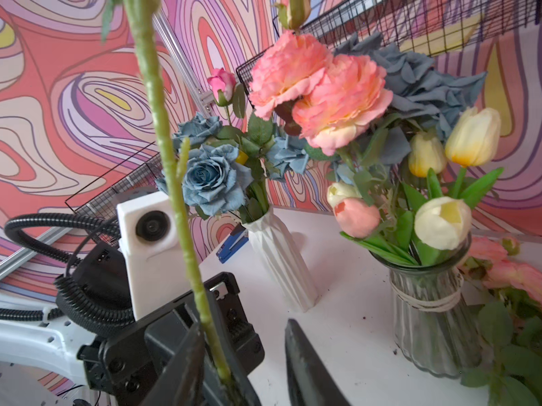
If the white vase seen at column 270, row 237 and the green leaf seen at column 496, row 322 were swept rightward together in the camera's view, which of the green leaf seen at column 496, row 322 or the white vase seen at column 270, row 237 would be at the back, liable to be bumped from behind?
The white vase.
If the gripper must move away from the tulip seen at column 444, row 217, should it shift right or left in this view?
Left.
With only rightward moves allowed in the camera's view, which of the green leaf seen at column 496, row 322 or the white vase seen at column 270, row 237 should be moved to close the gap between them?
The white vase.
If you cut the photo in half but wanted to keep the tulip seen at column 444, row 217, which half would you keep, left or right?
Right.
